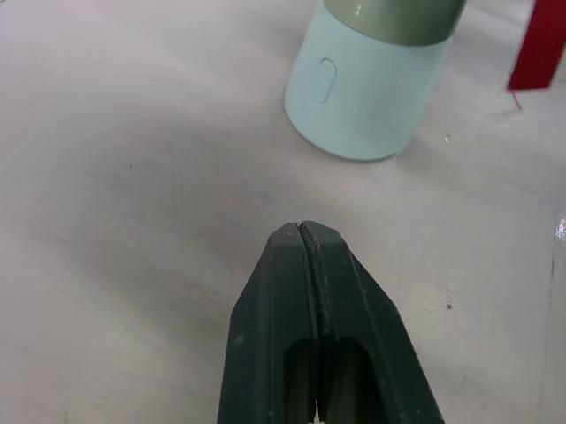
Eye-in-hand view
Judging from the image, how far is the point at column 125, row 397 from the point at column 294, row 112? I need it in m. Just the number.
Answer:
0.156
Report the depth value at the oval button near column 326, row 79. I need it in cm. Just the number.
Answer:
16.9
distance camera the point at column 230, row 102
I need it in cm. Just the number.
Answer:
20.8
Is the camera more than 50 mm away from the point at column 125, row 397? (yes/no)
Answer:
yes
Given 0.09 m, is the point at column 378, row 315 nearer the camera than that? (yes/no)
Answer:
yes
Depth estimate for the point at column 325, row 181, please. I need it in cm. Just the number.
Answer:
18.6
